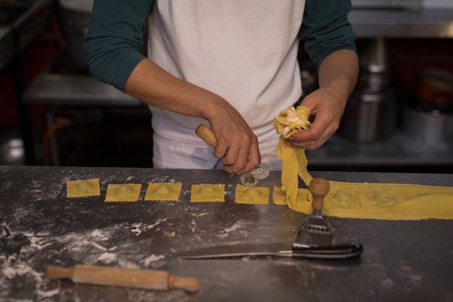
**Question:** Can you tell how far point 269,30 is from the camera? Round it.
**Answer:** about 198 centimeters

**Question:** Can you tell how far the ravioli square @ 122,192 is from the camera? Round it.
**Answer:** about 184 centimeters

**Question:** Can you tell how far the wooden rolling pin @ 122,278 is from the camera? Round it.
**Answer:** about 158 centimeters

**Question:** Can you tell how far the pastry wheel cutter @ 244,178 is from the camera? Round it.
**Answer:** about 189 centimeters

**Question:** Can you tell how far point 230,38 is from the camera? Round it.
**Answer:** about 196 centimeters

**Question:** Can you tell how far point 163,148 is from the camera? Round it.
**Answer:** about 212 centimeters

